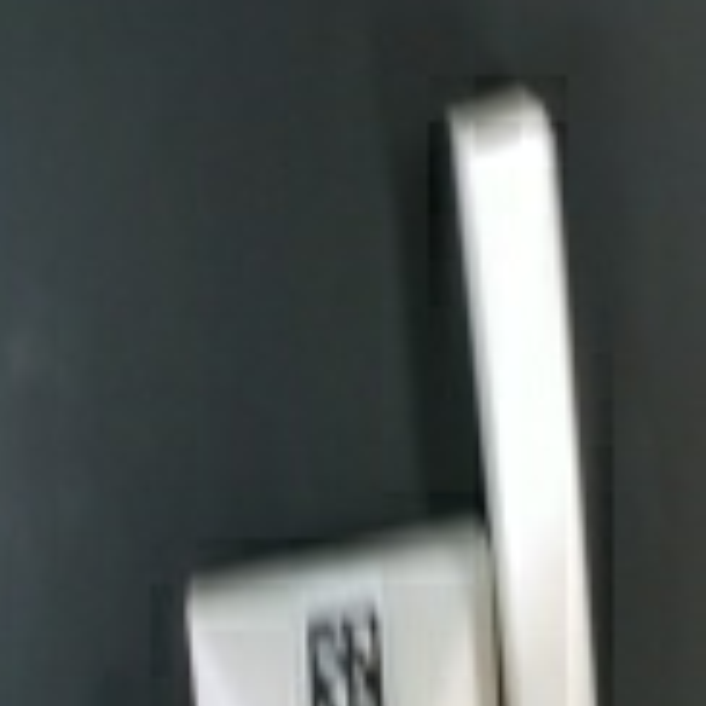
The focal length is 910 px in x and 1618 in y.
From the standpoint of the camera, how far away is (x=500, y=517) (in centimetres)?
23.3

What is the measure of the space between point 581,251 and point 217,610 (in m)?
0.12

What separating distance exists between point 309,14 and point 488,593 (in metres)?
0.10

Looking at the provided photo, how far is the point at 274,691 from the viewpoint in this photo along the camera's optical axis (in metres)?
0.26

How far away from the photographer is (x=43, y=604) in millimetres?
268

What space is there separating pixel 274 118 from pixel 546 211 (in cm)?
7.6

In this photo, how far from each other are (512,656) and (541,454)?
3.4 cm

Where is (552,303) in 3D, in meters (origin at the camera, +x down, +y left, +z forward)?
(-0.007, -0.049, 0.223)

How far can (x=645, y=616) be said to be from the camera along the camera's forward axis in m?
0.27

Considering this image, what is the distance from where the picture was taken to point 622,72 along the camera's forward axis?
0.25 meters

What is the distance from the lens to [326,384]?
26.0cm

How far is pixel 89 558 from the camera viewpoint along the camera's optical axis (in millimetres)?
266

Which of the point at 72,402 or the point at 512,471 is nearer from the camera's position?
the point at 512,471

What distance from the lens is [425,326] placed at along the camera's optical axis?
258 mm

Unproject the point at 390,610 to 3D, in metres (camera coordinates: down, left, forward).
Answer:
(0.041, -0.011, 0.256)

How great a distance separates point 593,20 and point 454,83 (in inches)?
1.53

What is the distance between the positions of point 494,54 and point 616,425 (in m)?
0.07

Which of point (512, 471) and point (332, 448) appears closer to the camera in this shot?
point (512, 471)

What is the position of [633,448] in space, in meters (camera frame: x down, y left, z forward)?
(0.016, -0.082, 0.263)

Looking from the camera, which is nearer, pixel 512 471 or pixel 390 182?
pixel 512 471

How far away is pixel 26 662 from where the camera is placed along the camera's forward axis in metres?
0.27
